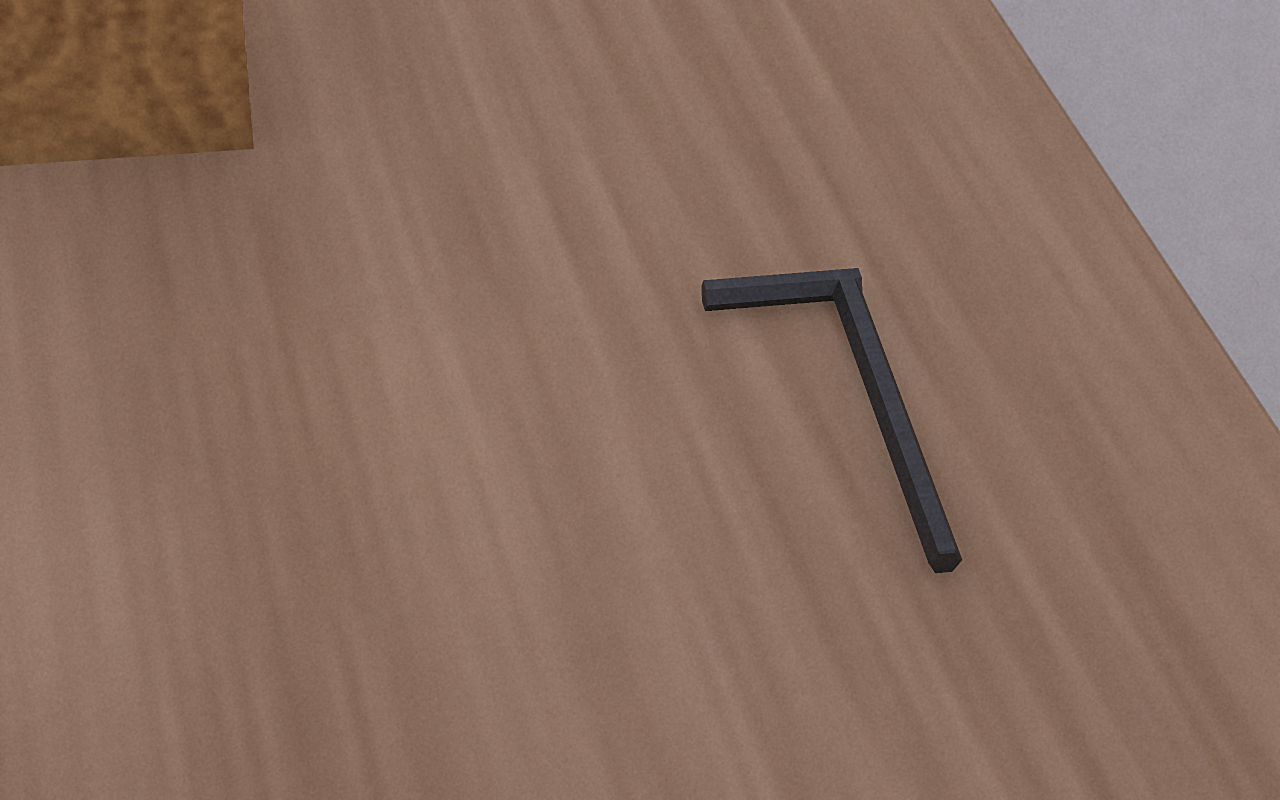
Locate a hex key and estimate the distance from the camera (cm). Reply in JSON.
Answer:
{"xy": [873, 379], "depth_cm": 38.0}

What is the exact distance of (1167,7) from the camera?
0.723 metres

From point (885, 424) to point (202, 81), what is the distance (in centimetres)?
12.6

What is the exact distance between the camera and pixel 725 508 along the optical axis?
364 millimetres

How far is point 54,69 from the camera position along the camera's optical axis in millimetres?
412

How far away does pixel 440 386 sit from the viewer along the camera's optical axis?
1.254 ft

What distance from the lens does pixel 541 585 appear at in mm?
351

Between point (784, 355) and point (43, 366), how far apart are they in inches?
4.30

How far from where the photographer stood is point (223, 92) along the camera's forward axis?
419mm

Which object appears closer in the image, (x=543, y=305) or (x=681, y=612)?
(x=681, y=612)

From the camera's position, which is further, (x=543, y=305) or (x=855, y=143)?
(x=855, y=143)

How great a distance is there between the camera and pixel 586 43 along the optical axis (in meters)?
0.454

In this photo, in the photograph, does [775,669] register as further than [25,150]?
No

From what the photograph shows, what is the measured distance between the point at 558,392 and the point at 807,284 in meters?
0.044

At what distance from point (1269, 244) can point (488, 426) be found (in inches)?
14.23

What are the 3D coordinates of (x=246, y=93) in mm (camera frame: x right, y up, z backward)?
(-63, 49, -420)

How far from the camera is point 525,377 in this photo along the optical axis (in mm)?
384

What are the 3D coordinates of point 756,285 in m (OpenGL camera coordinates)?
(0.018, 0.017, -0.396)
